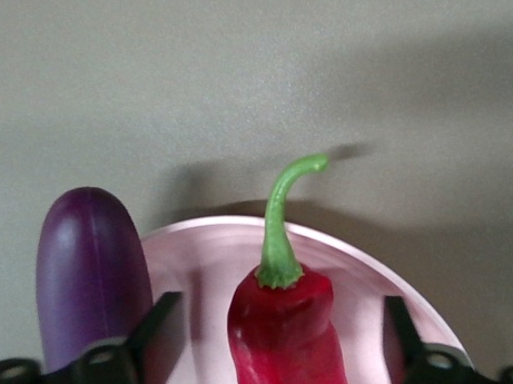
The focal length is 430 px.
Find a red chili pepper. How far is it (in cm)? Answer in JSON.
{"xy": [289, 344], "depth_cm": 15.3}
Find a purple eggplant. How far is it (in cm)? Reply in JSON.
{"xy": [90, 276], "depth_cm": 14.3}
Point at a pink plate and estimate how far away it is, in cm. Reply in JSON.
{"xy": [200, 261], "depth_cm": 19.0}
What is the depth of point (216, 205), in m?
0.196
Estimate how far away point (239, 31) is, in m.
0.181
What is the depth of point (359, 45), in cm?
17.1
